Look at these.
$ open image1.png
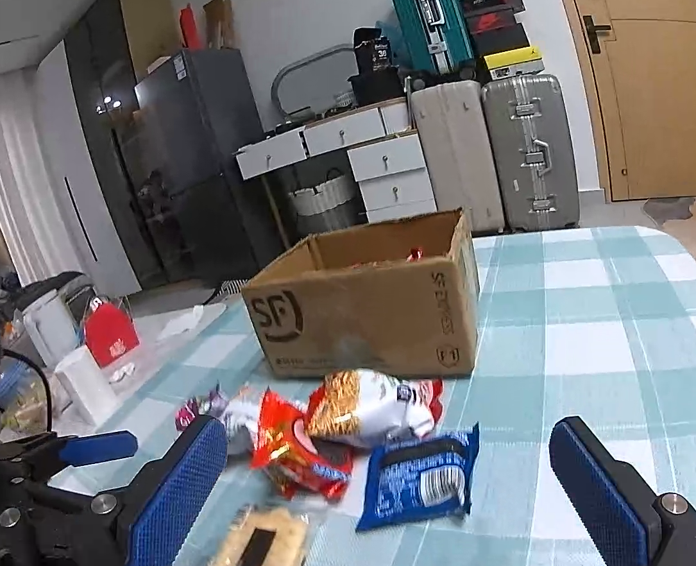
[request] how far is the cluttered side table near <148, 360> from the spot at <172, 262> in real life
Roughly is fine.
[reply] approximately 2.1 m
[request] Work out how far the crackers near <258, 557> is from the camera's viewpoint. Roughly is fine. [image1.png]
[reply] approximately 0.2 m
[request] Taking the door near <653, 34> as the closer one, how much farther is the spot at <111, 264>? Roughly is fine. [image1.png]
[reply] approximately 1.5 m
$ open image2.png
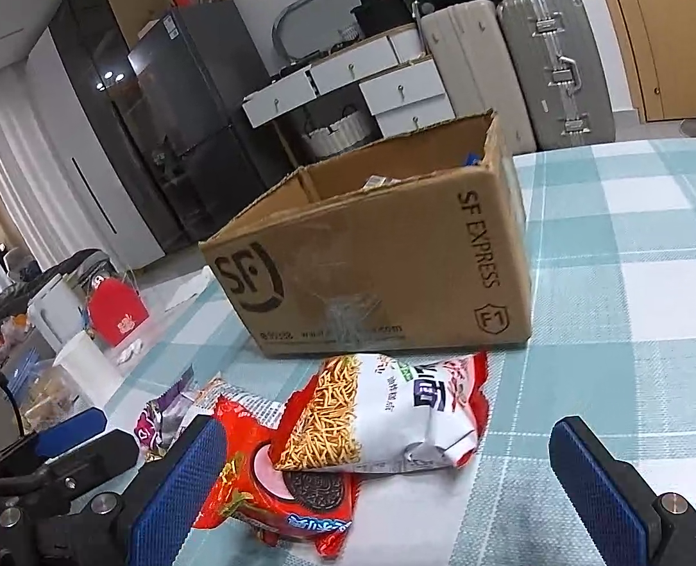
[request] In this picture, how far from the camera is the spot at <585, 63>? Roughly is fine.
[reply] approximately 1.2 m
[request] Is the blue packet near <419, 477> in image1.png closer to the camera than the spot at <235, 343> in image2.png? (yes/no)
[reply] yes
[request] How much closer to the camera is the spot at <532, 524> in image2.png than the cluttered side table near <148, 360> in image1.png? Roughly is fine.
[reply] 0.7 m
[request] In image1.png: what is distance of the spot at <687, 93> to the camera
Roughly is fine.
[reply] approximately 1.4 m
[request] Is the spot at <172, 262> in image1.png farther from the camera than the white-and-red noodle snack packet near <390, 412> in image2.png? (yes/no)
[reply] yes
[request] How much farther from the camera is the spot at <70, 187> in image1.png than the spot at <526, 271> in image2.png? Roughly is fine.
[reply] 2.5 m
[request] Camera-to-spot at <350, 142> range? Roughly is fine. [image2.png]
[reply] approximately 1.8 m
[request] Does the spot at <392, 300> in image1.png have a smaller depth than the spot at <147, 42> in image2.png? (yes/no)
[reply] yes
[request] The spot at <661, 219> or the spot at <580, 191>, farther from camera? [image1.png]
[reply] the spot at <580, 191>
